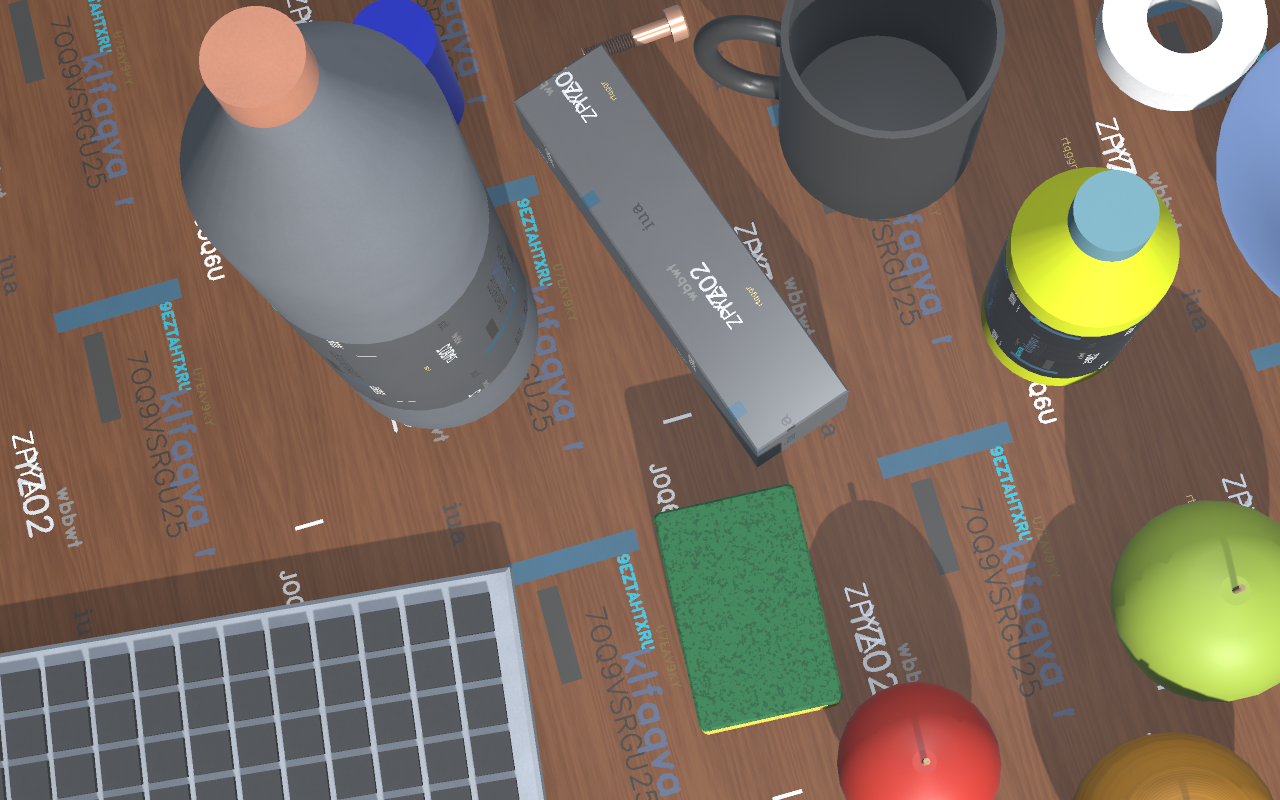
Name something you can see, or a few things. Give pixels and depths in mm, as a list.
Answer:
- mug (871, 88): 842 mm
- bottle (1078, 274): 699 mm

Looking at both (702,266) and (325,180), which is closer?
(325,180)

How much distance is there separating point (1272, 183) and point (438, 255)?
38.8 centimetres

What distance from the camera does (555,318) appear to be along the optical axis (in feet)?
2.734

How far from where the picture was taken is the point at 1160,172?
83.0cm

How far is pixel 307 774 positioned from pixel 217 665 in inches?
2.32

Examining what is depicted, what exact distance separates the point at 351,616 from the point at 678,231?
209mm

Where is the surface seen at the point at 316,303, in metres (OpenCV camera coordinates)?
(-0.104, -0.031, 0.621)

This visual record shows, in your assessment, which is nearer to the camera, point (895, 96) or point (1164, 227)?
point (1164, 227)

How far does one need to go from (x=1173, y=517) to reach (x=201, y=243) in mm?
429

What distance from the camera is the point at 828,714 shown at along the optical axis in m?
0.791

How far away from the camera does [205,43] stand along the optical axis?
1.750 ft

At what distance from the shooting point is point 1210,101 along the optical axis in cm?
83.0

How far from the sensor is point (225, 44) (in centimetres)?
53.3

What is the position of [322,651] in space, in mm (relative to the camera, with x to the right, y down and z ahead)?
(-131, 103, 793)

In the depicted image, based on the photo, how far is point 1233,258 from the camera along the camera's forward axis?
0.820m

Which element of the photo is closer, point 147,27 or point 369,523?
point 369,523

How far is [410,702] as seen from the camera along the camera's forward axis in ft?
2.579
